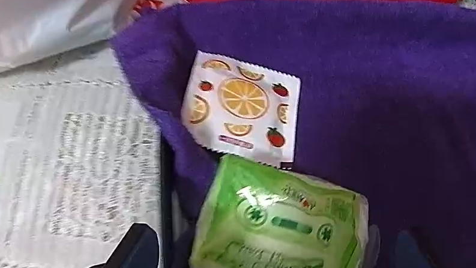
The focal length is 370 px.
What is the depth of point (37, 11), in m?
0.17
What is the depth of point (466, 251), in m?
0.18
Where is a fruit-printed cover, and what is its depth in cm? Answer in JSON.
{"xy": [238, 106], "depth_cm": 19.9}
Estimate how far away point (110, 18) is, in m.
0.21
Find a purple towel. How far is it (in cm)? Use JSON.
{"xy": [404, 87], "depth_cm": 23.3}
